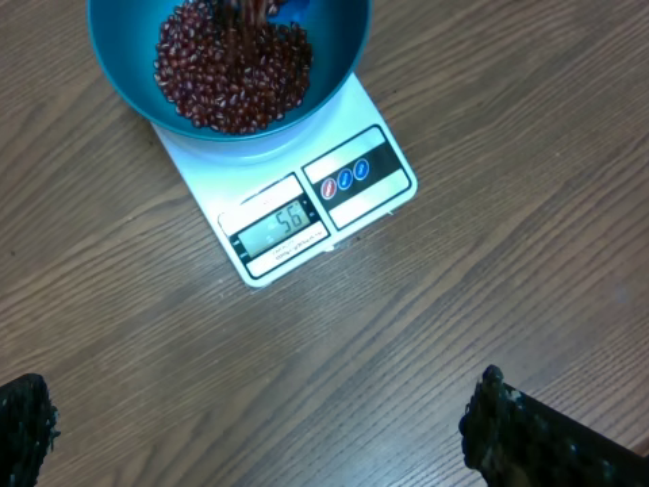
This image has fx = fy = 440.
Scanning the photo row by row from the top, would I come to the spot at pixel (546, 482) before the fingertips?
no
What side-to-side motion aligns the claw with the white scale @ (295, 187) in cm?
right by 2 centimeters
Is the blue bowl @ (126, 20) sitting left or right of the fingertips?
left
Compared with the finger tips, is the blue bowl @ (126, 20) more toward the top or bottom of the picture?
top
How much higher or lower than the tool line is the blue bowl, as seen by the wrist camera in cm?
up by 8 centimeters
